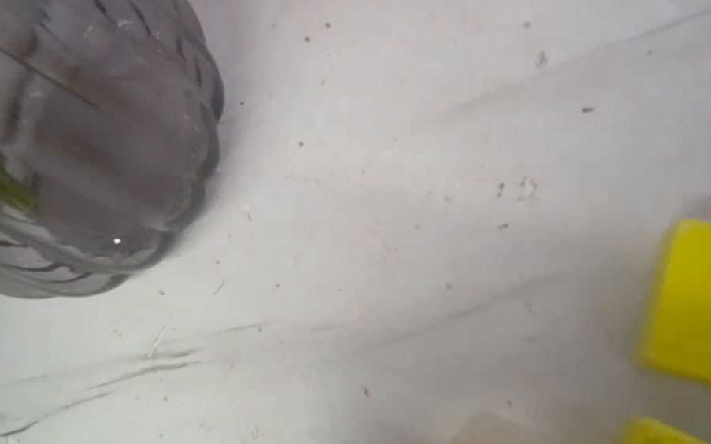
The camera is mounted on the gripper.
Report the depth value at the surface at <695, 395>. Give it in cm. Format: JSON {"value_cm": 12.1}
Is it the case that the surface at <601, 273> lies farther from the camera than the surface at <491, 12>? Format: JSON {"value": false}
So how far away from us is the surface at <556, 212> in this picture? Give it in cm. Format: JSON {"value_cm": 14.0}
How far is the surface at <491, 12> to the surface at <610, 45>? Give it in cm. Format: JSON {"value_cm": 3.2}
